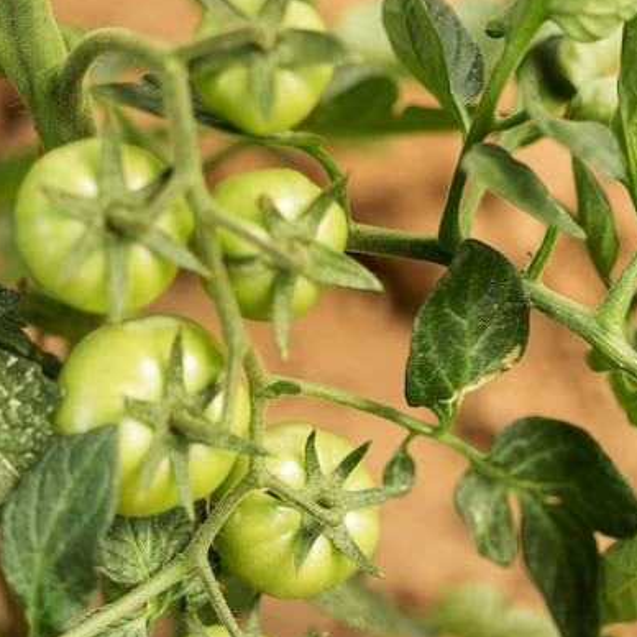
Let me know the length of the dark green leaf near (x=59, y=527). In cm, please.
approximately 5.4 centimeters
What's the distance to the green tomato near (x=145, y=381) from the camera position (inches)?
approximately 18.0 inches
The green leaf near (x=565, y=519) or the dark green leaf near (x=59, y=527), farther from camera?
the green leaf
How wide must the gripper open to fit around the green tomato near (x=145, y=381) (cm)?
approximately 5.1 centimeters
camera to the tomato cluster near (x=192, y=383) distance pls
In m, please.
approximately 0.461 meters
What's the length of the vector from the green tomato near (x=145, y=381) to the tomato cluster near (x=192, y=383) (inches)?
approximately 0.5 inches
